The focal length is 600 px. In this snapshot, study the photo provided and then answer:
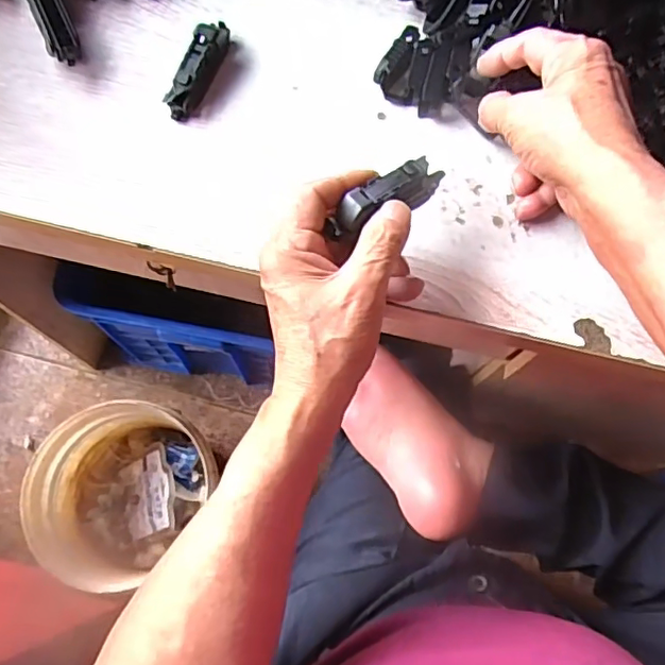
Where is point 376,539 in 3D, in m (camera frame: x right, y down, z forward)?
(0.038, 0.176, 0.507)

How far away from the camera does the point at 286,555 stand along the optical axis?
346mm

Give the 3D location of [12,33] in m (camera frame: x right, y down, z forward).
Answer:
(-0.231, -0.216, 0.430)

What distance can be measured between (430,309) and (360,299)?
0.090 metres

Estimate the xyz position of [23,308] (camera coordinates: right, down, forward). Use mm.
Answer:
(-433, -34, 836)

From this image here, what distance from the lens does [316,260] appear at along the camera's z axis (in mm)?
321

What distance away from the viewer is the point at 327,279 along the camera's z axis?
0.317 metres

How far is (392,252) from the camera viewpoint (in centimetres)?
32.0

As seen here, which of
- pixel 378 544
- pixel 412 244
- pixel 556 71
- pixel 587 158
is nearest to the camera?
pixel 587 158

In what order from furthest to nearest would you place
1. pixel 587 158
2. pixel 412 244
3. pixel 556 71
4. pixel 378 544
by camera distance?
pixel 378 544
pixel 412 244
pixel 556 71
pixel 587 158

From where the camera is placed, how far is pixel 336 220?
345 millimetres

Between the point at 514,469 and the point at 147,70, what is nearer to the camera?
the point at 147,70

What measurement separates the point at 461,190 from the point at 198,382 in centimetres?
81.2

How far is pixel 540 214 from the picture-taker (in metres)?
0.396

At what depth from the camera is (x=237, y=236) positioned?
40.2 cm

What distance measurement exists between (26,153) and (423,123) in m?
0.277

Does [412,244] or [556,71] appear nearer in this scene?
[556,71]

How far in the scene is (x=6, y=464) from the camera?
3.572 feet

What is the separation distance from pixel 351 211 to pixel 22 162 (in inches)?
9.27

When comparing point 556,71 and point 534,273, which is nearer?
point 556,71

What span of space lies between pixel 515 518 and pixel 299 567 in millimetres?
189

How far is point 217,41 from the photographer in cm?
41.4

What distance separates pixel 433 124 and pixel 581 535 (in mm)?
359
